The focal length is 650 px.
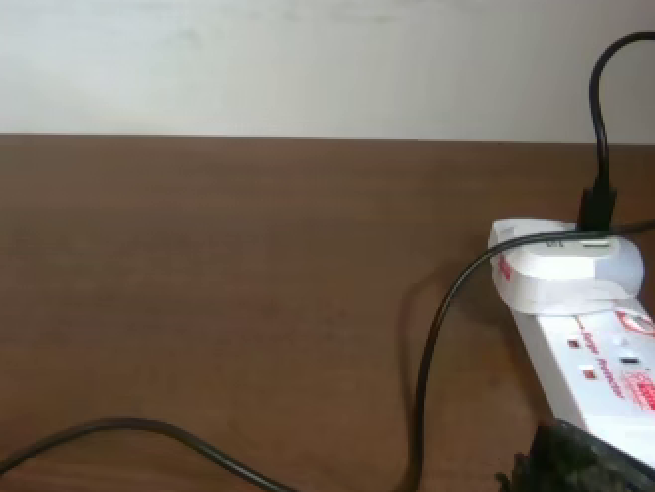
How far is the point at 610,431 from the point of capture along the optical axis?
0.998ft

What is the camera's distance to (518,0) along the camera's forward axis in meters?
0.577

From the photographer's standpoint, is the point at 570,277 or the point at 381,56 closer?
the point at 570,277

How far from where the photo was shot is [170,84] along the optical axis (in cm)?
59.4

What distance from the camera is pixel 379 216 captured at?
0.505 m

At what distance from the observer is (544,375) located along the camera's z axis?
1.145 ft

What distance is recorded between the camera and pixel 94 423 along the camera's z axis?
0.311m

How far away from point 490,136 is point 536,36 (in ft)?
0.321

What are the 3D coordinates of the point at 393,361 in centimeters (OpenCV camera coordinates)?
(3.4, 6.3, 36.8)

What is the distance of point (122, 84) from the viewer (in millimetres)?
590

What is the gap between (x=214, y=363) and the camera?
356 mm

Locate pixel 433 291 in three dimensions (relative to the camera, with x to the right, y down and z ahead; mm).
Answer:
(65, 28, 428)

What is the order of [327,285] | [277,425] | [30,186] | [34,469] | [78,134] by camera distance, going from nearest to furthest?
[34,469] → [277,425] → [327,285] → [30,186] → [78,134]

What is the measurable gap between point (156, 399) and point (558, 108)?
474 mm

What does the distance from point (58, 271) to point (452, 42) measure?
0.394 metres

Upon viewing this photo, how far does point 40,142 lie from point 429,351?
0.432 m

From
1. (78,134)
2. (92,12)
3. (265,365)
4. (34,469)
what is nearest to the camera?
(34,469)

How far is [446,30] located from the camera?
586mm

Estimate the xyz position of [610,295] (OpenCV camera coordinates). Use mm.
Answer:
(146, 25, 369)

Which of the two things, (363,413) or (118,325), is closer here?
(363,413)

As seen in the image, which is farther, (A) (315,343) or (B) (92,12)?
(B) (92,12)

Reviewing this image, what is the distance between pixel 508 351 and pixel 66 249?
0.295 m

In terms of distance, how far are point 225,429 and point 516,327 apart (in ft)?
0.604
